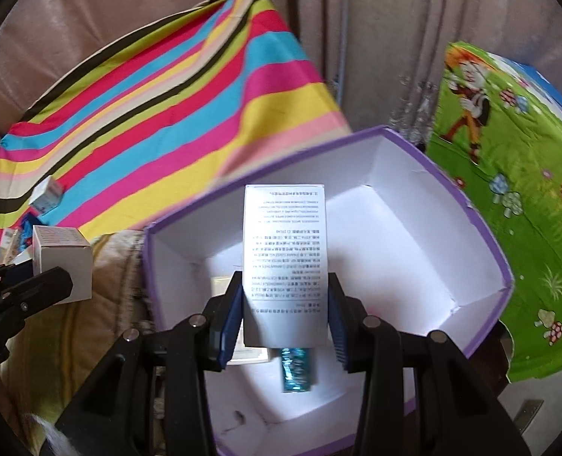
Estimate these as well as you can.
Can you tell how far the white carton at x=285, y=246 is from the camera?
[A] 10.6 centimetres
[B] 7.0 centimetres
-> A
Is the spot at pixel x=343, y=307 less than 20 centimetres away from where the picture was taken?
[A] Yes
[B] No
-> A
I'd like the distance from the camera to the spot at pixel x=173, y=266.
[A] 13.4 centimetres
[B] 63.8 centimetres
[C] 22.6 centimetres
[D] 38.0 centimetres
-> C
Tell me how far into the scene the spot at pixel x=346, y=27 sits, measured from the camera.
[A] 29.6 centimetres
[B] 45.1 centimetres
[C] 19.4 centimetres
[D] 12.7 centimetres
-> B
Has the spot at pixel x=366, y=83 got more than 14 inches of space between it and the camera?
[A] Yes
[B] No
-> A
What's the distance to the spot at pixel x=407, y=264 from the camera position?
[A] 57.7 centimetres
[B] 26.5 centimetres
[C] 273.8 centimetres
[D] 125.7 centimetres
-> B
